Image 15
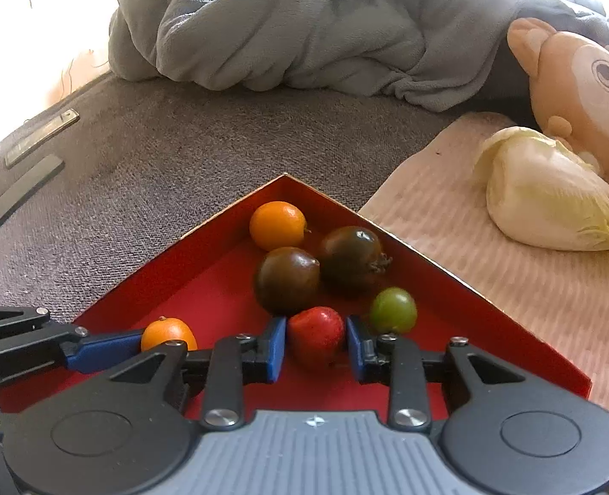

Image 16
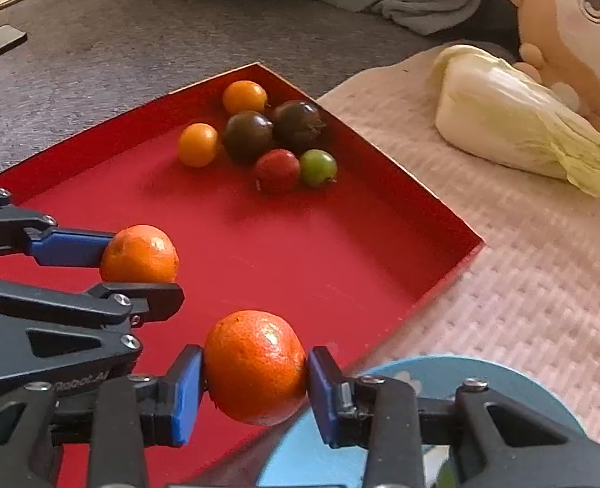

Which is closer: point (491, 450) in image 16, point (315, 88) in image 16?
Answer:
point (491, 450) in image 16
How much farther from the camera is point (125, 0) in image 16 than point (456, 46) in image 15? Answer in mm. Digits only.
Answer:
246
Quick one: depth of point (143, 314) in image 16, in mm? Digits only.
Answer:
184
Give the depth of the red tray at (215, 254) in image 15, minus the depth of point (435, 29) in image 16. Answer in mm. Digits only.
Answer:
-287
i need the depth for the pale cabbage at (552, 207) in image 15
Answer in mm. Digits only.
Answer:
175
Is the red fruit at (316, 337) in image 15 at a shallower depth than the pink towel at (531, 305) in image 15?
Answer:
yes
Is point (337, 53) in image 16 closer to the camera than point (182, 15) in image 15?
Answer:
no
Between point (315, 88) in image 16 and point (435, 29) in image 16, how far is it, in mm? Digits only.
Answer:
195
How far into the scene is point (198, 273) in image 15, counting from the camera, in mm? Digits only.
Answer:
200
